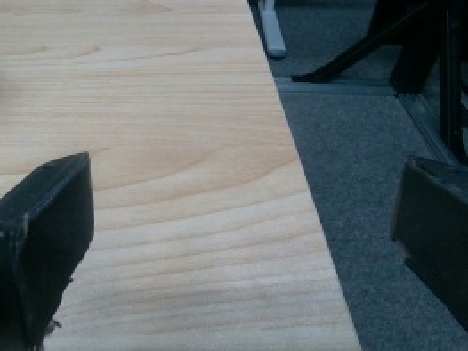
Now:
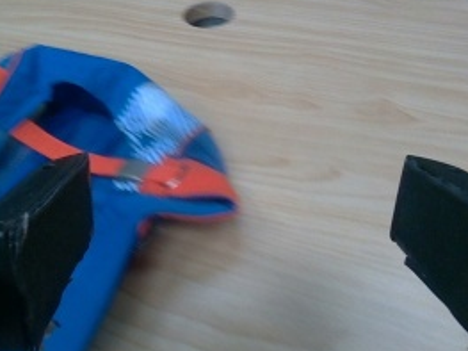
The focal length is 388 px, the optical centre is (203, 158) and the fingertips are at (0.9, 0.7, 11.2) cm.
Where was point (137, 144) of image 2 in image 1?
out of view
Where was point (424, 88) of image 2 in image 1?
out of view
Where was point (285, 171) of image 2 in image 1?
[45, 54]
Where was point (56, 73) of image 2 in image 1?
out of view
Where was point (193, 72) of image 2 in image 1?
out of view
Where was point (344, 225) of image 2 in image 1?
[103, 80]
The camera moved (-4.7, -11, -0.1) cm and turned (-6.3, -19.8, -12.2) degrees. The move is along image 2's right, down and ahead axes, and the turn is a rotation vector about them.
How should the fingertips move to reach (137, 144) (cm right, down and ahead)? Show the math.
Same point in image 1: out of view, so can't triangulate
Depth by eye: about 25.3 cm
Right of the camera = (x - centre x) * depth / focal length = (137 - 203) * 25.3 / 388 = -4.3 cm
Down from the camera = (y - centre y) * depth / focal length = (144 - 158) * 25.3 / 388 = -0.9 cm
From the fingertips = (right, down, depth) - fingertips = (-4.3, -0.9, 25.3) - (0.9, 0.7, 11.2) = (-5.2, -1.6, 14.1) cm
If I closed now, would that point be between the fingertips? no
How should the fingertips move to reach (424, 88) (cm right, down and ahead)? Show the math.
Same point in image 1: out of view, so can't triangulate
Depth by eye: about 28.9 cm
Right of the camera = (x - centre x) * depth / focal length = (424 - 203) * 28.9 / 388 = 16.5 cm
Down from the camera = (y - centre y) * depth / focal length = (88 - 158) * 28.9 / 388 = -5.2 cm
From the fingertips = (right, down, depth) - fingertips = (16.5, -5.2, 28.9) - (0.9, 0.7, 11.2) = (15.6, -5.9, 17.7) cm
If I closed now, would that point be between the fingertips? no
